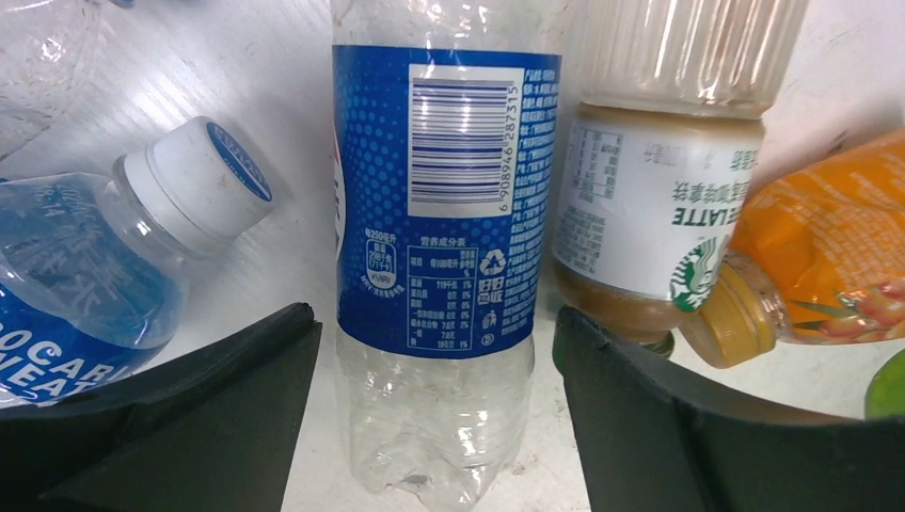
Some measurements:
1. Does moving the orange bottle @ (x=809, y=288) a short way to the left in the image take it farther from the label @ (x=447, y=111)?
no
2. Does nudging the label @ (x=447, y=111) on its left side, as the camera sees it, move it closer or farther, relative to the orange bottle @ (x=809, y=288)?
closer
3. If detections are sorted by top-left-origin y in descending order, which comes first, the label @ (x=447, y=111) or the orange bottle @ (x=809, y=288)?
the orange bottle
